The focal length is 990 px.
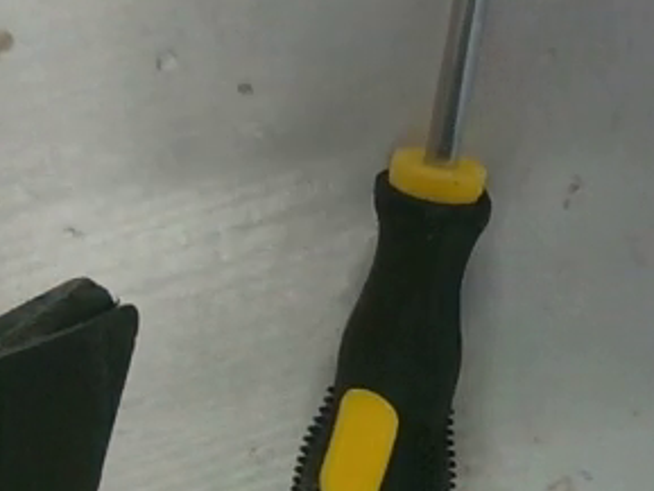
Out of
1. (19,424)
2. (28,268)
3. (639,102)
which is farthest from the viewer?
(28,268)

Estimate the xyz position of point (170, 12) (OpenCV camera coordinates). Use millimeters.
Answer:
(-27, -41, 171)

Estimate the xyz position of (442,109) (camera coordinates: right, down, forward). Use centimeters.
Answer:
(2.1, -2.4, 17.4)

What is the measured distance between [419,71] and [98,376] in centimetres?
7.6

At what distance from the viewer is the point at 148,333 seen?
20.0 cm

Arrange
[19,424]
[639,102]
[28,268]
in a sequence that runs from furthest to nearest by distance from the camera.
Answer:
[28,268] → [639,102] → [19,424]

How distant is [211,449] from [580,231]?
89 mm

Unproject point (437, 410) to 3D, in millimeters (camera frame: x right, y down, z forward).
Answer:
(21, 30, 183)

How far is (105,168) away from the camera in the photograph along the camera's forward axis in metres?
0.18

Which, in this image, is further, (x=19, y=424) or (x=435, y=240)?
(x=435, y=240)

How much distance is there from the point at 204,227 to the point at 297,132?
0.086ft

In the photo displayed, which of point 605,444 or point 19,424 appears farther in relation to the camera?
point 605,444

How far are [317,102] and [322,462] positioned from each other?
6.6 cm

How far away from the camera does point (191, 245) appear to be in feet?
0.63

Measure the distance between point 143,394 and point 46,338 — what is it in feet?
0.30

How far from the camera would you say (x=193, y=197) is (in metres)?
0.19

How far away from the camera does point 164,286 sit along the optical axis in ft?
0.64

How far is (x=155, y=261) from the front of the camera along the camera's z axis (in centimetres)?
19.3

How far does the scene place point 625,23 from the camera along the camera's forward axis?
16.7 centimetres

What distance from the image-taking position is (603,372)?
0.20m

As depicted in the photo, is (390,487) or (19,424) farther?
(390,487)

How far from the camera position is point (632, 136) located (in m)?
0.18
